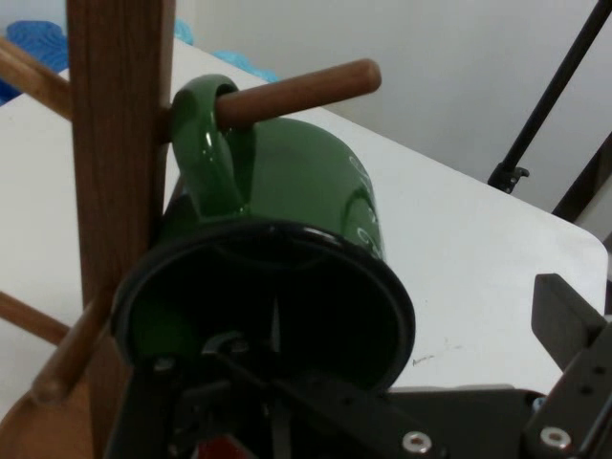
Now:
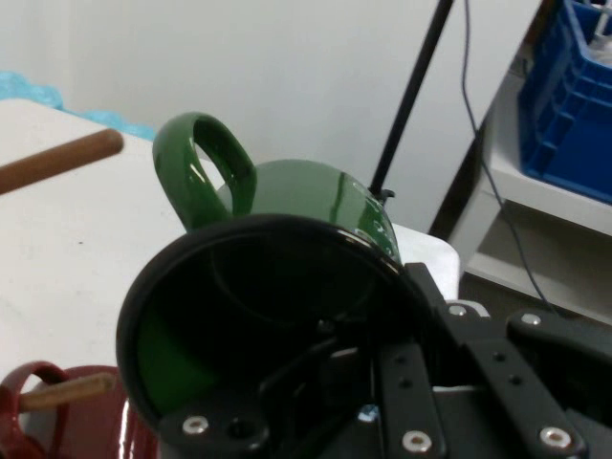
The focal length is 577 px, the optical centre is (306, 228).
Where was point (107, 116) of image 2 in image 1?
[236, 58]
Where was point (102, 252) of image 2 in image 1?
hidden
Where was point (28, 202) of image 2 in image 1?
hidden
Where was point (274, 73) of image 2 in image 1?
[408, 27]
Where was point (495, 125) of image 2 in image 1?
out of view
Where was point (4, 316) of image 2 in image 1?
hidden
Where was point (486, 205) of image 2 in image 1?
out of view
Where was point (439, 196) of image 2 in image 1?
[569, 181]
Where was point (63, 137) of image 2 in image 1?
[196, 75]
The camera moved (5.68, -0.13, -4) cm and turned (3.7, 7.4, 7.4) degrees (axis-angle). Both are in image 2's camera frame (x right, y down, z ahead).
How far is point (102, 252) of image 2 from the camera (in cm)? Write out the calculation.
Match in image 1: hidden, so can't triangulate
Depth: about 55.2 cm
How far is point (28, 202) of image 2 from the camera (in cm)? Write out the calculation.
Match in image 1: hidden, so can't triangulate
Depth: about 58.1 cm
